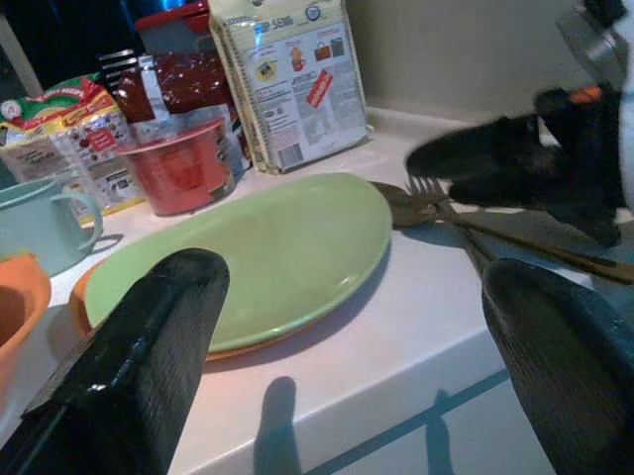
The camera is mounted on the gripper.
### Say which is more distant from the camera: the spot at 165,423 or the spot at 216,260.
the spot at 216,260

### Need the closer of the spot at 68,207 and the spot at 339,279 to the camera.
the spot at 339,279

### Is the gap between the camera and the spot at 430,328 smaller than 0.09 m?
no

